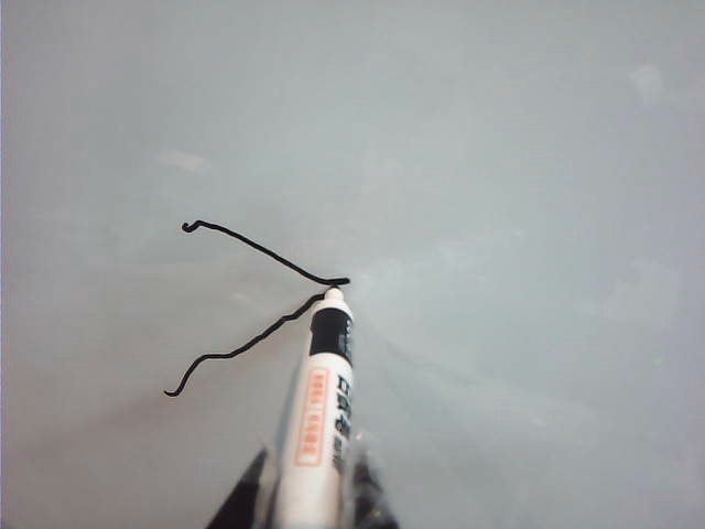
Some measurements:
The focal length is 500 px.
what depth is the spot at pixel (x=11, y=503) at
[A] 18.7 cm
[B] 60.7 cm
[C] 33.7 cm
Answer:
[C]
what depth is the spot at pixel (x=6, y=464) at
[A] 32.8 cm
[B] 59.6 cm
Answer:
[A]
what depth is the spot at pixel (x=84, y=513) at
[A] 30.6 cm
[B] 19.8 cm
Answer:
[A]
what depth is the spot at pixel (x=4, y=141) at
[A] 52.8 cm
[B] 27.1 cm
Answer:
[B]
